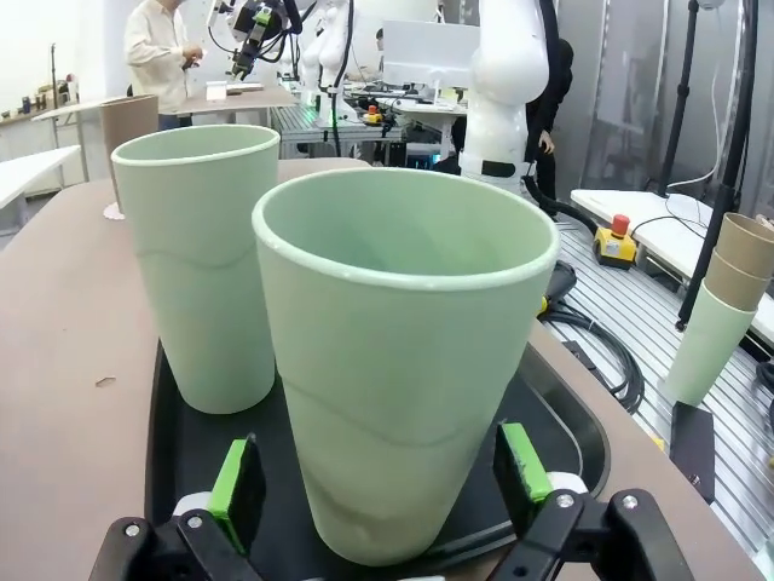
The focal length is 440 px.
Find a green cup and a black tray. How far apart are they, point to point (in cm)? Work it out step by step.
Green cup: pixel (399, 338), depth ~ 9.2 cm
Black tray: pixel (189, 442), depth ~ 21.8 cm
Gap in the image plane ~ 12.9 cm
Depth gap = 21.8 - 9.2 = 12.6 cm
Straight-line distance = sqrt(gap in the image plane**2 + depth gap**2) = sqrt(12.9**2 + 12.6**2) = 18.0 cm
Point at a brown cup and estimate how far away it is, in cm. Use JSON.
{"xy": [740, 289], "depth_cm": 37.6}
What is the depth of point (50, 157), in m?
1.056
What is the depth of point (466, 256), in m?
0.149
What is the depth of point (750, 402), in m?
0.468
